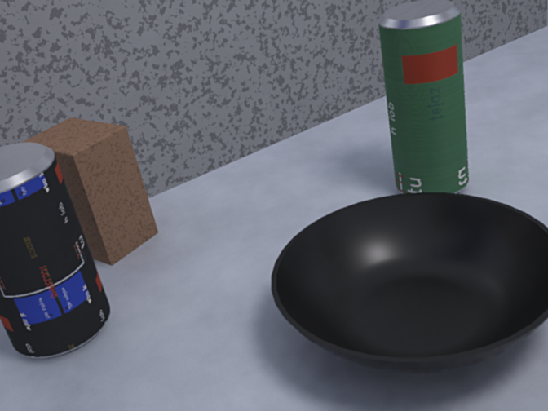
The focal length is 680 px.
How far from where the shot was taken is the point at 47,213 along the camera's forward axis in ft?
1.250

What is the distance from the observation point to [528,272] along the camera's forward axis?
381 millimetres

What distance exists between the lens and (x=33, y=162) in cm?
37.7

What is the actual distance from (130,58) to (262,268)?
1.204 ft

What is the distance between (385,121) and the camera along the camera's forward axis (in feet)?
2.110

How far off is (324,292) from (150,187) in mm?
432

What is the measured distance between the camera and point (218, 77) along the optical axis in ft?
2.617

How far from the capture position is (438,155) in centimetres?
48.0

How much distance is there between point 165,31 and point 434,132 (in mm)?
382

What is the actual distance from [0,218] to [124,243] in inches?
5.81

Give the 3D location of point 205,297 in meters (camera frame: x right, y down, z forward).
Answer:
(-0.045, 0.060, 0.447)

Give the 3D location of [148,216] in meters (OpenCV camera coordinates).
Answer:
(-0.097, 0.008, 0.522)

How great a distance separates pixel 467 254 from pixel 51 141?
0.297m

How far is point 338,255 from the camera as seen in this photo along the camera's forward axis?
429mm

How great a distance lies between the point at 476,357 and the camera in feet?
1.025

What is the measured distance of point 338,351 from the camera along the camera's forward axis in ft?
1.064

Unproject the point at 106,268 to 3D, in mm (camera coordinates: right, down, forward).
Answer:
(-124, 47, 501)
